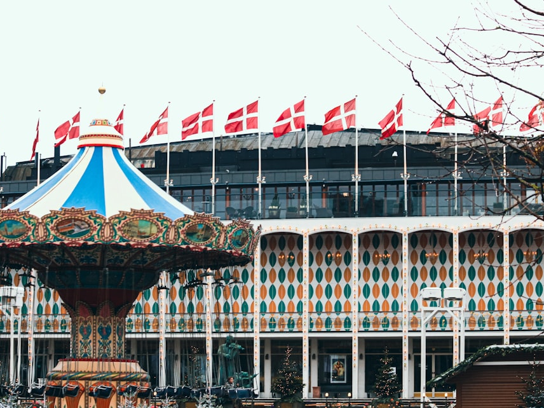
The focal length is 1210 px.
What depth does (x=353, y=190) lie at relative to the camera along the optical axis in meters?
58.1

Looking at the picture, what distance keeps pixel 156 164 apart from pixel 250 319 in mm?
14614

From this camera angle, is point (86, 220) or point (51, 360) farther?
point (51, 360)

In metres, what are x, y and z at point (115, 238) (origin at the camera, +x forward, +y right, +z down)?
(29.34, -3.78, 0.82)

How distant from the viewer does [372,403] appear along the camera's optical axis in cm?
4669

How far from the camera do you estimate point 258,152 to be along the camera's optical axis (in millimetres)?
59375

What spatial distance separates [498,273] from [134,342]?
60.7 feet

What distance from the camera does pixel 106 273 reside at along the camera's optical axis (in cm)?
3127

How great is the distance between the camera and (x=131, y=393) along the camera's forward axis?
99.3 feet

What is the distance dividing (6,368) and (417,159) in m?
24.0

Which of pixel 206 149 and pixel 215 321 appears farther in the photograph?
pixel 206 149

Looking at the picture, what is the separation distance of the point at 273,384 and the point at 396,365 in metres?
8.40

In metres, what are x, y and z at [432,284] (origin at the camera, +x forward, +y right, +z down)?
(57.63, 7.63, 3.82)

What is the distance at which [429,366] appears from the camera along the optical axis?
191 ft

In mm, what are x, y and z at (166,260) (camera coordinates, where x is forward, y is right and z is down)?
(32094, -2784, 1489)

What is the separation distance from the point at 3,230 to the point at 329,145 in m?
43.5

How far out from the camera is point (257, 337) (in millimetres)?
56906

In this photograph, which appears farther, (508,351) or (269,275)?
(269,275)

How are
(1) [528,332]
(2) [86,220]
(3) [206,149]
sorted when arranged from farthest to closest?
(3) [206,149] > (1) [528,332] > (2) [86,220]

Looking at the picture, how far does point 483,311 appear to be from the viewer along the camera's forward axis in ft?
181

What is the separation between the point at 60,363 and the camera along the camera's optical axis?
31875 mm

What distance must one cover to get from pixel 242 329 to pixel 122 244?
28321 millimetres

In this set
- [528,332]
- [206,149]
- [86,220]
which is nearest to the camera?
[86,220]
